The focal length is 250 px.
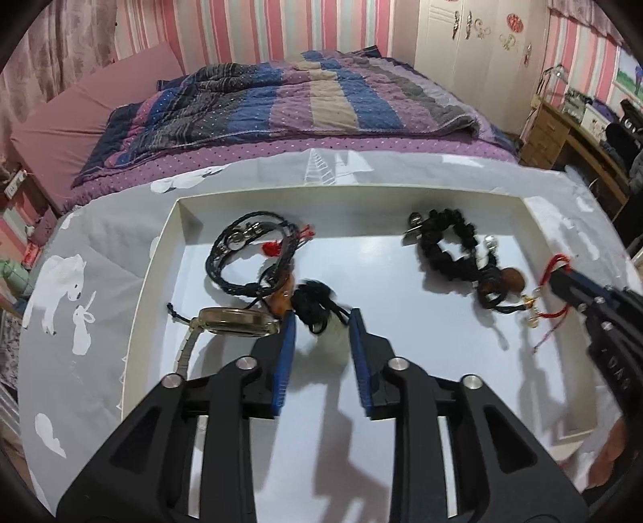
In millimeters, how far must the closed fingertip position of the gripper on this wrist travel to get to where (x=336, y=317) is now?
9

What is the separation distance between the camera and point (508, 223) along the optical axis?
0.201 metres

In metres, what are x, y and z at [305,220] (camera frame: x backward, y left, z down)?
(-0.199, 0.013, -0.029)

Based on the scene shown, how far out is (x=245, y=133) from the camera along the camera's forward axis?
2.600 ft

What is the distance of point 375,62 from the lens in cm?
154.5

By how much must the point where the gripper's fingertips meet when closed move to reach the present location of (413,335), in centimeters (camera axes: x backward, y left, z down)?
(-2.2, -6.2, 1.8)

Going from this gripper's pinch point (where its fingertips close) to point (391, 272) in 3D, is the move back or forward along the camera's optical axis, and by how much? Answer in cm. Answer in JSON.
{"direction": "forward", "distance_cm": 5.0}

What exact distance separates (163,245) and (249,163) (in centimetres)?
14.4

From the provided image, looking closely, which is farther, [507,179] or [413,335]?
[507,179]

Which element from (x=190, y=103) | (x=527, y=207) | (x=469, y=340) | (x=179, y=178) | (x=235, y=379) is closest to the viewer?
(x=235, y=379)

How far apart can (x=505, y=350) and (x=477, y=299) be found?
1.88 inches

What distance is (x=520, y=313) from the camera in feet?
0.510

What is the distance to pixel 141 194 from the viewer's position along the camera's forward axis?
24.1 cm

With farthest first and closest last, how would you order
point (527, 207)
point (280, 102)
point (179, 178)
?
1. point (280, 102)
2. point (179, 178)
3. point (527, 207)

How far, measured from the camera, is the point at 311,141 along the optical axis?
0.798 m

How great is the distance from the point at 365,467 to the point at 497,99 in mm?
2952

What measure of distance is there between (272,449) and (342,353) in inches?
2.98

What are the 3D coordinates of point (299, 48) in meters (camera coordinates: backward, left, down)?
(-1.834, 0.216, -2.069)

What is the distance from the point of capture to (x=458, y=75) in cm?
156.3

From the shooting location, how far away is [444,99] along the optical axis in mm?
977

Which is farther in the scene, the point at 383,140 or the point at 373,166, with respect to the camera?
the point at 383,140

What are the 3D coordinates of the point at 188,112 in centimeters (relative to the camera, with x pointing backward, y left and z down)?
(-97.8, 67.7, -73.3)

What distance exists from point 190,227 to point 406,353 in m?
0.199

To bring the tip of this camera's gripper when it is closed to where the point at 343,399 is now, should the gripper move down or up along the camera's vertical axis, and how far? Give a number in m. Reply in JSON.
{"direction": "down", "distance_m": 0.050}

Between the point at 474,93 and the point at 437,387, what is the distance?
8.921 ft

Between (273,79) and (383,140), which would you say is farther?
(273,79)

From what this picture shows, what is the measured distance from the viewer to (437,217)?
0.194m
